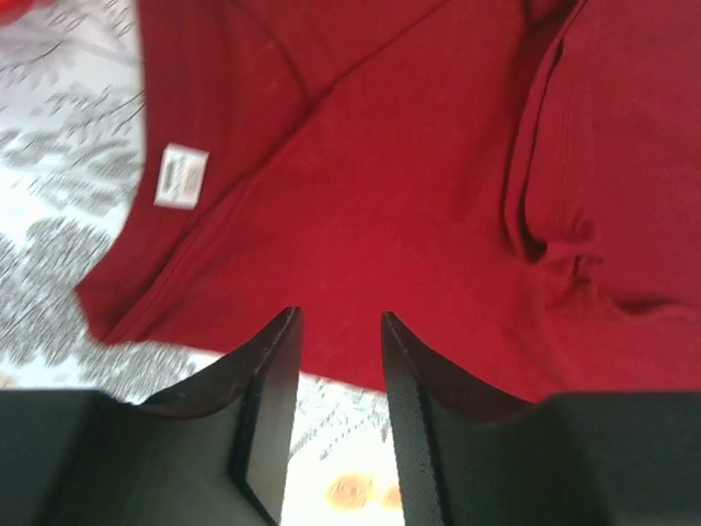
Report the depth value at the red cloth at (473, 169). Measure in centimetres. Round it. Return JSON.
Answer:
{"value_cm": 23}
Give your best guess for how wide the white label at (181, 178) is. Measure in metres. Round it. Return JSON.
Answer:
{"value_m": 0.02}
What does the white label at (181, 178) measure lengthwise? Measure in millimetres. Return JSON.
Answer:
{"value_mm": 29}
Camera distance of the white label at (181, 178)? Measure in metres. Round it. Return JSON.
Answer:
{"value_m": 0.21}
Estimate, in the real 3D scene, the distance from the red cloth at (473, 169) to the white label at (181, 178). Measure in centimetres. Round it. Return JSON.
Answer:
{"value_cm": 15}
